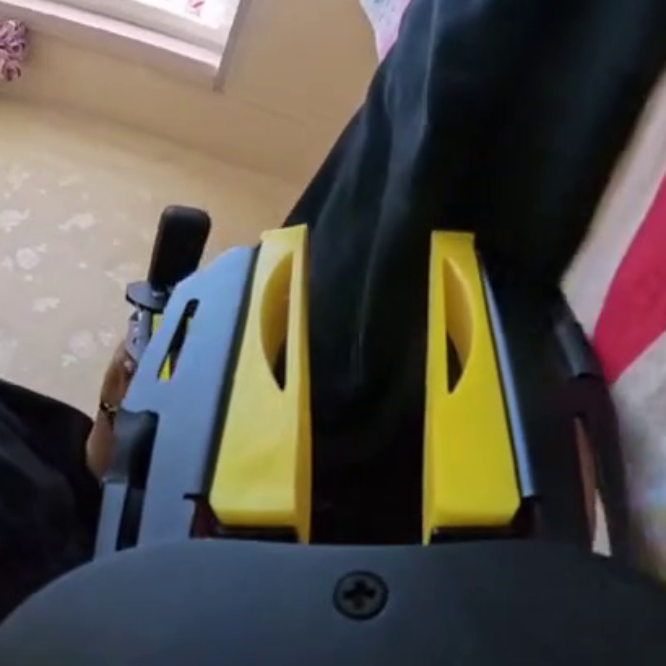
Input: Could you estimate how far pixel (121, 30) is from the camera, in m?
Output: 1.218 m
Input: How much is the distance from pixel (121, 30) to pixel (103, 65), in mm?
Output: 139 mm
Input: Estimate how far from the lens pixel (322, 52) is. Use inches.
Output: 48.7 in
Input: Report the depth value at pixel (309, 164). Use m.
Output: 1.537 m
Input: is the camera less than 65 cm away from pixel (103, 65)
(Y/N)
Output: N
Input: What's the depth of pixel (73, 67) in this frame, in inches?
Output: 50.1 in
